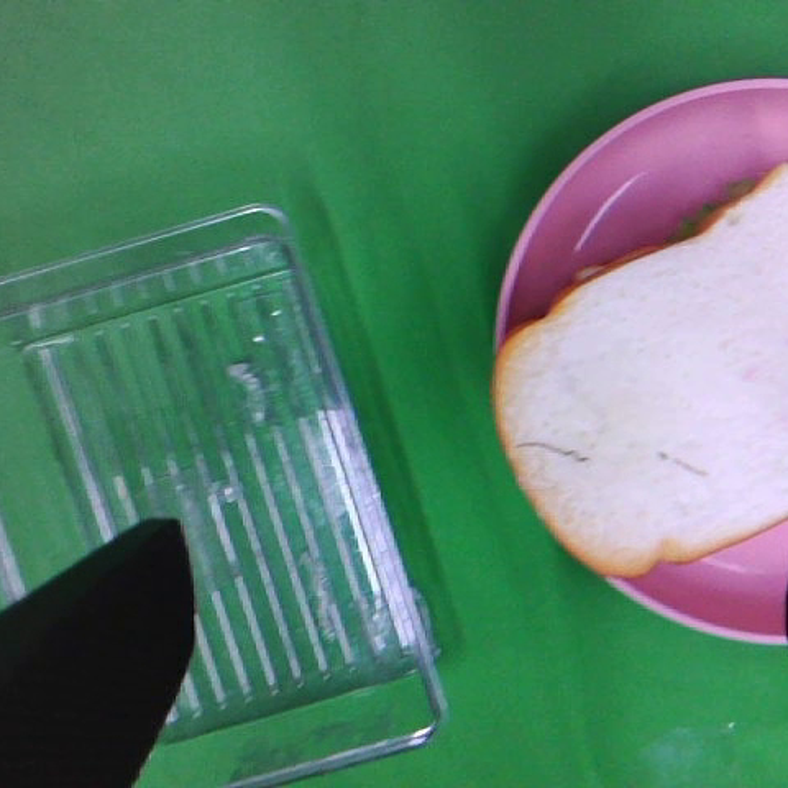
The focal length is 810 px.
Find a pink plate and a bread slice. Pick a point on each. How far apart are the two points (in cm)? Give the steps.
Pink plate: pixel (668, 160), depth: about 31.3 cm
Bread slice: pixel (710, 386), depth: about 28.5 cm
Offset across the image: about 8.7 cm
Depth offset = 31.3 - 28.5 = 2.8 cm
Straight-line distance = sqrt(offset across the image^2 + depth offset^2) = sqrt(8.7^2 + 2.8^2) = 9.1 cm
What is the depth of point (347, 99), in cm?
32.3
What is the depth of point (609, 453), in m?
0.29
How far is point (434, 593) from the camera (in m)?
0.33
